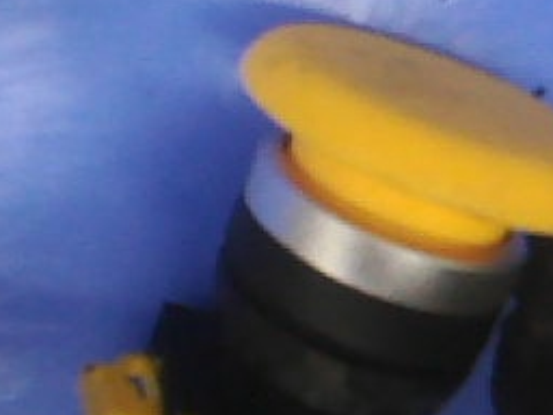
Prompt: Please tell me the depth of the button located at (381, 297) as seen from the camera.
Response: 10.3 cm

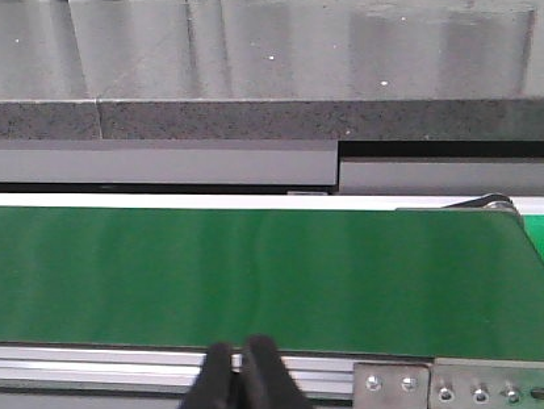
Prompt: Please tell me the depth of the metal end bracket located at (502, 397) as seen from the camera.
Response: 28.5 cm

